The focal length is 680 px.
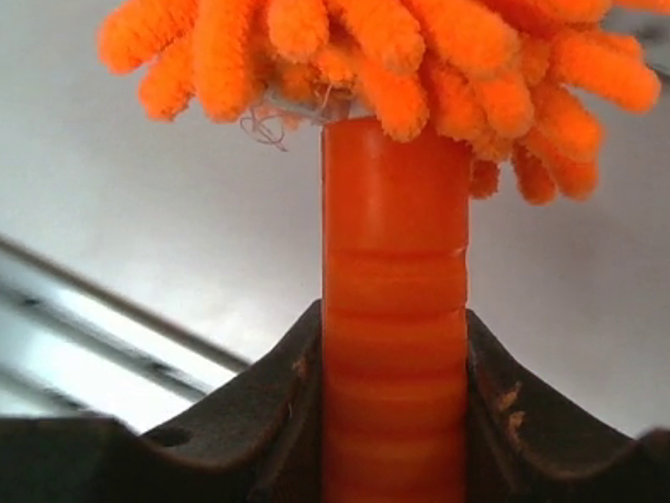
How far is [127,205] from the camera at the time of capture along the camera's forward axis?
0.898ft

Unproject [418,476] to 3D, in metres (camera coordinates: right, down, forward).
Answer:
(0.013, 0.035, 0.105)

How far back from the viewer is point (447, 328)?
108mm

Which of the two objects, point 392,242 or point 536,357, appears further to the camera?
point 536,357

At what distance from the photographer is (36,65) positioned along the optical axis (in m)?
0.28

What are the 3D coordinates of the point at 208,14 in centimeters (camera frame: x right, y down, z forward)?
(-1.6, -3.1, 9.1)

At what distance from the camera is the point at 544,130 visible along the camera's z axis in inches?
4.06

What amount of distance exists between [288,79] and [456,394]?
5.6 centimetres

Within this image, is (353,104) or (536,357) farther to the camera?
(536,357)

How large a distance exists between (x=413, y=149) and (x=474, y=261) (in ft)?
0.53

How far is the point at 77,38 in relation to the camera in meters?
0.27

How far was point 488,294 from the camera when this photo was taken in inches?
10.13

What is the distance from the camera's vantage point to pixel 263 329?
269 millimetres

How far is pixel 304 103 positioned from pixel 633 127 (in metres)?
0.19

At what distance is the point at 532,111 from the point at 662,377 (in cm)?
19.8

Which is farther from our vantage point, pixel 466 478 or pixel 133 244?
pixel 133 244

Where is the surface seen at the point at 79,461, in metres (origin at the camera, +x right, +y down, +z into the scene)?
(-0.013, 0.011, 0.036)

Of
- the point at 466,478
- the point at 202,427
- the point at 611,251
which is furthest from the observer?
the point at 611,251

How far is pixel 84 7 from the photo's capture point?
0.27m

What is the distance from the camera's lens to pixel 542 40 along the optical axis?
0.325 feet

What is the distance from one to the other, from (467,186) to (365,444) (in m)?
0.04

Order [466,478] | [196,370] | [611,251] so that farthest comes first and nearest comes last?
[196,370]
[611,251]
[466,478]

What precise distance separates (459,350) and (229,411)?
0.04 metres
